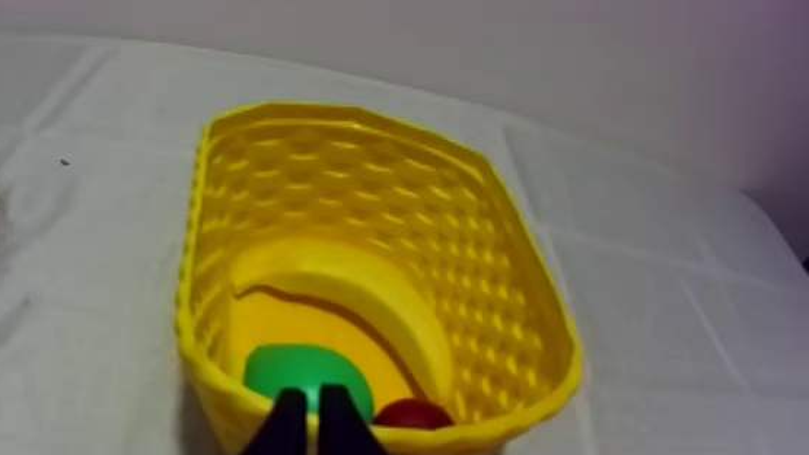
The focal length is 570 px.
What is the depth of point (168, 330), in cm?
32.0
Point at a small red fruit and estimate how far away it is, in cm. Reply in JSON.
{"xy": [413, 414], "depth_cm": 27.3}
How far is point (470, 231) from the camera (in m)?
0.347
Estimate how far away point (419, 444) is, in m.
0.187
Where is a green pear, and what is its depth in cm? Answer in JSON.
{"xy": [299, 371], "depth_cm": 26.5}
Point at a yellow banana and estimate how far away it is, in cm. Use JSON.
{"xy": [362, 292], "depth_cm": 35.9}
